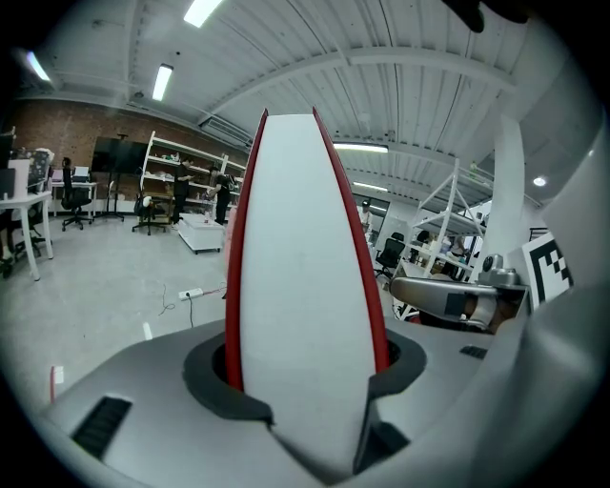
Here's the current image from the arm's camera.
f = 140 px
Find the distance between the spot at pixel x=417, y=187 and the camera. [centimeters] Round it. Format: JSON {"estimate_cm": 351}
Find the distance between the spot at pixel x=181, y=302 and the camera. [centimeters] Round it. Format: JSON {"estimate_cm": 98}
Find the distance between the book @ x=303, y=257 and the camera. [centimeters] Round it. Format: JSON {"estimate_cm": 6}
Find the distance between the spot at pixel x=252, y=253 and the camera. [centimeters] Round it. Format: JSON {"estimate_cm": 7}
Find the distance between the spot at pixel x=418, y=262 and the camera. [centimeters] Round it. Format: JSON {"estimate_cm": 406}
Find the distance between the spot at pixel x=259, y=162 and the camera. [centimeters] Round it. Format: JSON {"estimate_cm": 9}
